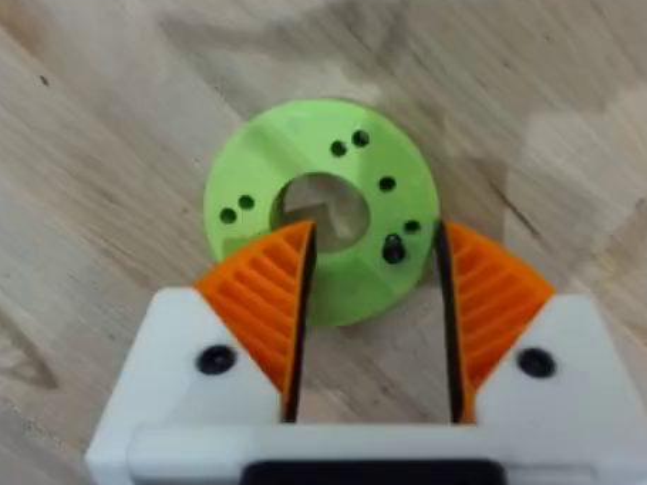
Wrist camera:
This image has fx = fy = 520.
(1) Estimate depth: the small dark screw at pixel [393, 251]. In metres, please. Return JSON.
Solution: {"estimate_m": 0.20}
(2) depth from camera for the point at [245, 182]
In metres, please. Return JSON.
Solution: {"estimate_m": 0.20}
(3) The point at [400, 17] vs the point at [60, 434], which is nearer the lens? Return JSON.
Solution: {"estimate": "point at [400, 17]"}
(4) Depth reading at the point at [347, 367], in metres? Return JSON.
Solution: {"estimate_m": 0.24}
